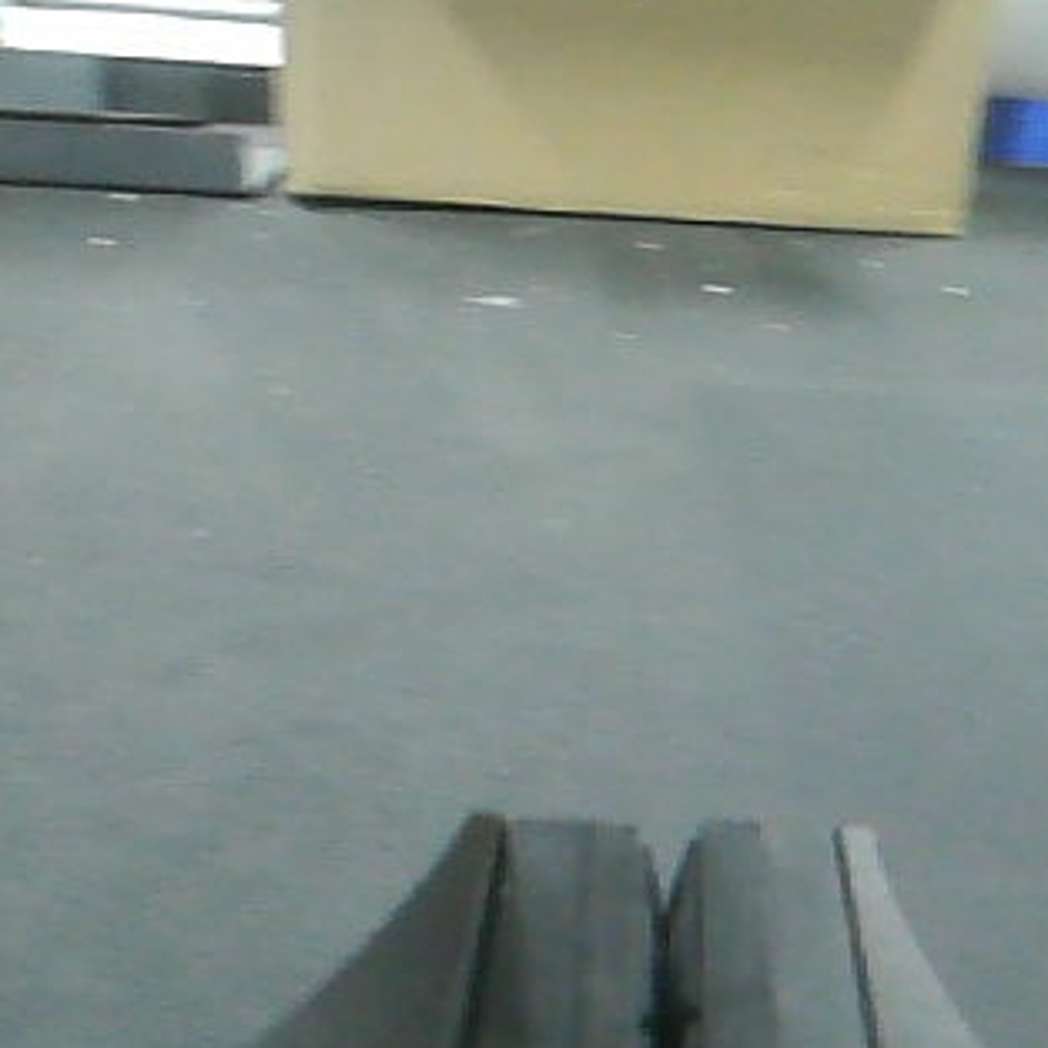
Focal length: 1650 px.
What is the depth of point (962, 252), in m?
1.06
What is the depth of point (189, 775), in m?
0.40
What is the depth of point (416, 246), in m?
0.96
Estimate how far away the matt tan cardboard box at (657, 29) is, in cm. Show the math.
Physical size ≈ 44.1 cm
Opposite edges: (285, 7), (987, 50)
Size in the image = sqrt((987 - 285)^2 + (50 - 7)^2) = 703 px
Distance from the camera = focal length * physical size / size in the image = 1650 * 44.1 / 703 = 103.5 cm
